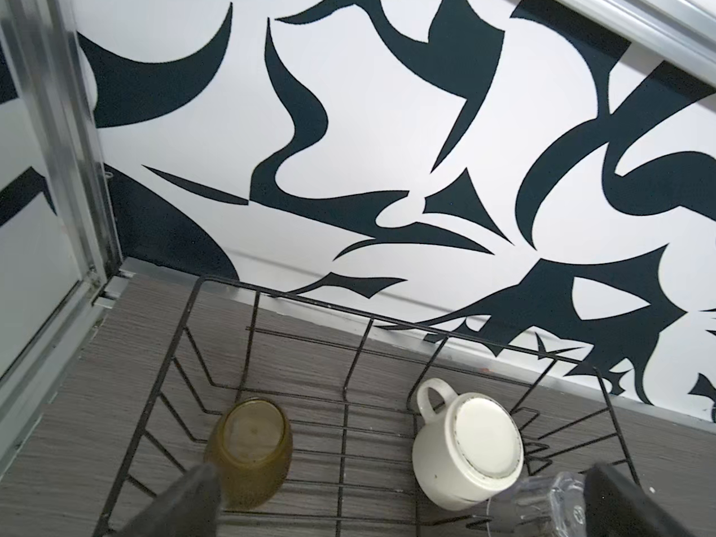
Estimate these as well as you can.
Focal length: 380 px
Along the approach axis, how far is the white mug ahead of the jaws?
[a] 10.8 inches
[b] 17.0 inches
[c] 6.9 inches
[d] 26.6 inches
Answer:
c
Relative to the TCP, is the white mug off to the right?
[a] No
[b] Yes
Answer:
b
